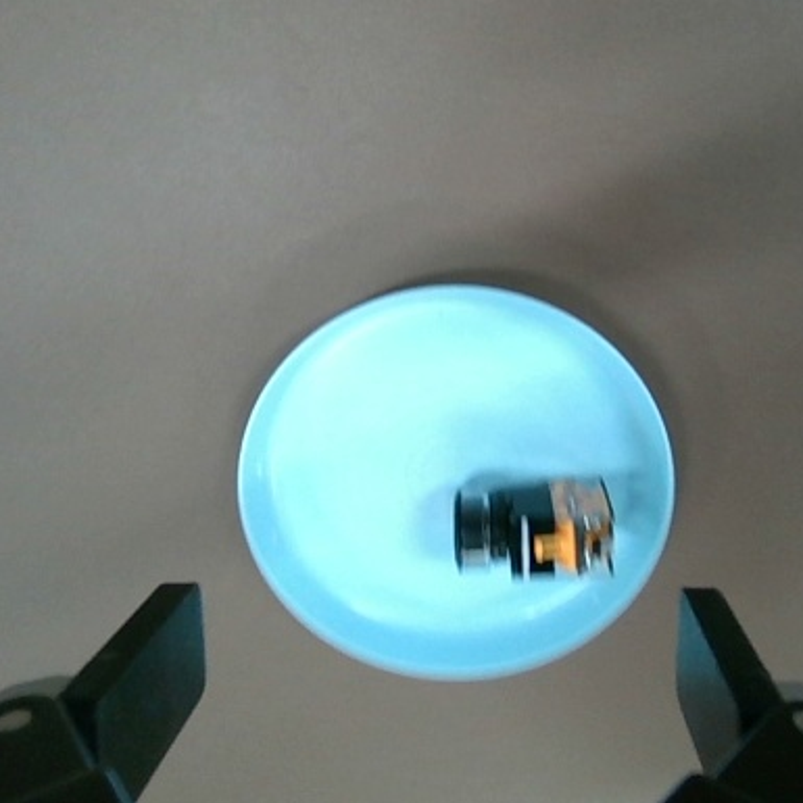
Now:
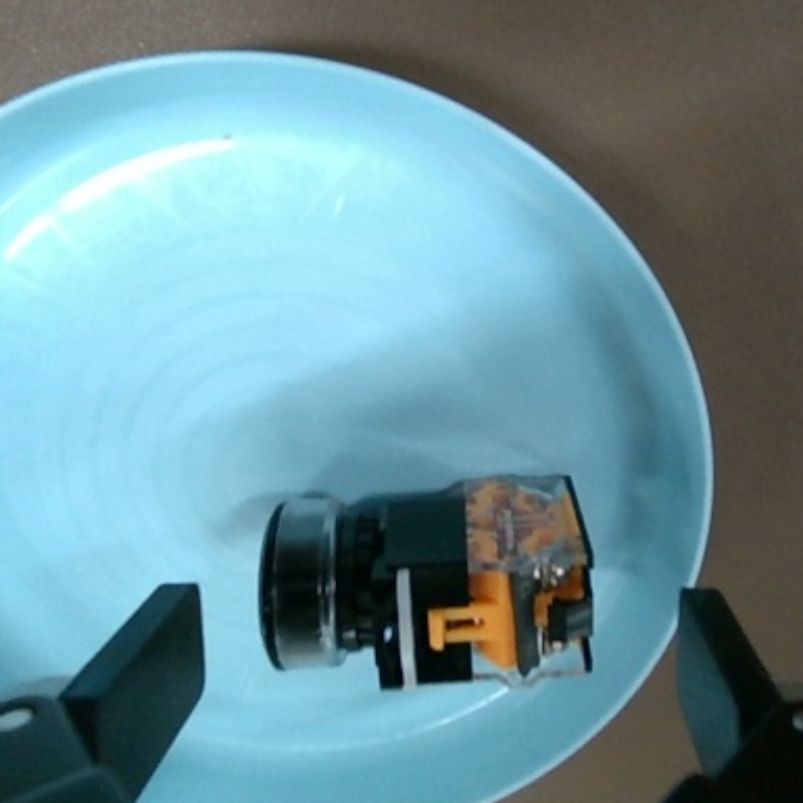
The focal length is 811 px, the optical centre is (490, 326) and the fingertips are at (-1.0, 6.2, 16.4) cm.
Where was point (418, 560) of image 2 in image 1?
[530, 513]
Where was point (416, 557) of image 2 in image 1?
[529, 512]
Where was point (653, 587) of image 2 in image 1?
[645, 535]
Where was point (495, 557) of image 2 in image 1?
[567, 515]
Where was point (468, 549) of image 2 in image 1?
[554, 511]
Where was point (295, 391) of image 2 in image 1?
[464, 434]
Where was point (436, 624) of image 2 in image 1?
[539, 544]
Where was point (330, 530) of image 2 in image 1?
[486, 502]
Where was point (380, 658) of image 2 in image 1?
[512, 561]
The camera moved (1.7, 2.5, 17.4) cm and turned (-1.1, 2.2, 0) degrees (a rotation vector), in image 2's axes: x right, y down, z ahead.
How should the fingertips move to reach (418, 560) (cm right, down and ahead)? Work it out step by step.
Match in image 1: (530, 513)
Lens distortion: small
With the camera's turn undone = (530, 513) rotated by (1.1, -2.2, 0) degrees = (499, 496)
Parallax in x = 499 - 418 = 81 px
Pixels from centre = 499 - 490 = 9 px
Depth = (focal length × move right - pixels from centre × move ahead) / parallax = (811 × 1.7 - 9 × 17.4) / 81 = (1378.7 - 156.6) / 81 = 1222.1 / 81 = 15.1 cm
Right of the camera = (x - centre x) × depth / focal length = (418 - 490) × 15.1 / 811 = -1.3 cm
Down from the camera = (y - centre y) × depth / focal length = (560 - 326) × 15.1 / 811 = 4.4 cm
From the fingertips = (right, down, depth) - fingertips = (-1.3, 4.4, 15.1) - (-1.0, 6.2, 16.4) = (-0.3, -1.8, -1.3) cm
If I closed now, would that point be between the fingertips? no
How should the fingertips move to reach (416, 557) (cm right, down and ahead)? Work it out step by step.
Match in image 1: (529, 512)
Lens distortion: small
With the camera's turn undone = (529, 512) rotated by (1.1, -2.2, 0) degrees = (498, 495)
Parallax in x = 498 - 416 = 82 px
Pixels from centre = 498 - 490 = 8 px
Depth = (focal length × move right - pixels from centre × move ahead) / parallax = (811 × 1.7 - 8 × 17.4) / 82 = (1378.7 - 139.2) / 82 = 1239.5 / 82 = 15.1 cm
Right of the camera = (x - centre x) × depth / focal length = (416 - 490) × 15.1 / 811 = -1.4 cm
Down from the camera = (y - centre y) × depth / focal length = (557 - 326) × 15.1 / 811 = 4.3 cm
From the fingertips = (right, down, depth) - fingertips = (-1.4, 4.3, 15.1) - (-1.0, 6.2, 16.4) = (-0.4, -1.9, -1.3) cm
If I closed now, would that point be between the fingertips? no
